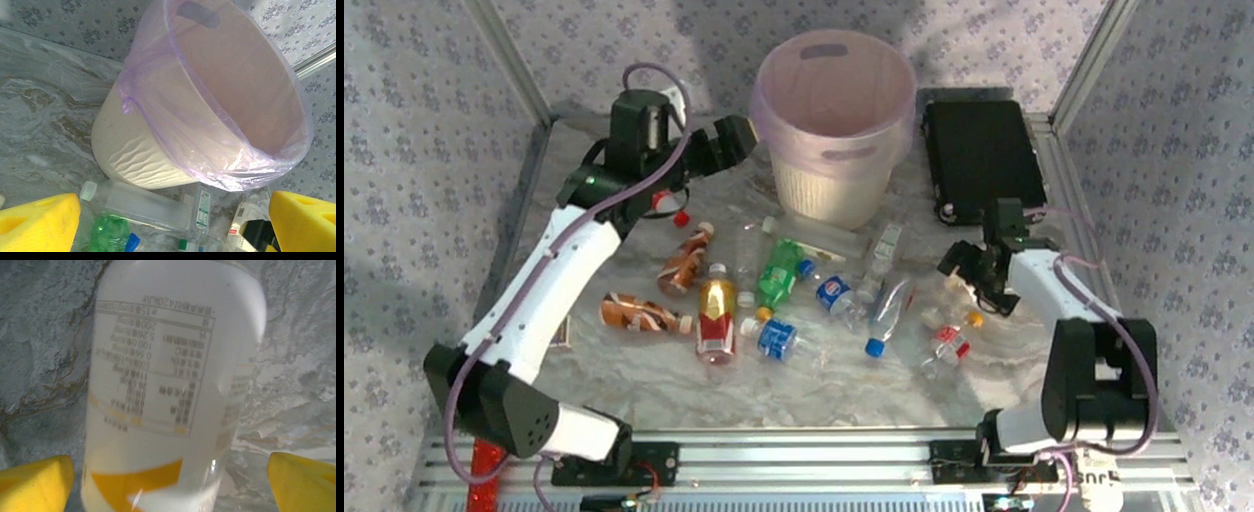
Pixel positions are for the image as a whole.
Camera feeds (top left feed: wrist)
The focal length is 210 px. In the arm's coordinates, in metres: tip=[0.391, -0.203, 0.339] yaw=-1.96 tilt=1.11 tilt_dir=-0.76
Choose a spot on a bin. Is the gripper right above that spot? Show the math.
Bin: pixel (221, 94)
Where the gripper would land: (52, 234)
Offset right in the image ≈ 0.216 m
Offset up in the image ≈ 0.254 m
Image right, in the arm's axes = (cos(yaw), sin(yaw)) = (cos(-1.96), sin(-1.96)) = (-0.379, -0.925)
Image up, in the arm's axes = (-sin(yaw), cos(yaw)) = (0.925, -0.379)
Move = offset right * image right + offset up * image up = 0.216 * (-0.379, -0.925) + 0.254 * (0.925, -0.379) = (0.153, -0.296) m
Target = tip + move = (0.391, -0.203) + (0.153, -0.296) = (0.544, -0.499) m
Distance to move = sqrt(0.153^2 + (-0.296)^2) = 0.333 m
Lined up (within 0.02 m)? 0.333 >= 0.02, so no
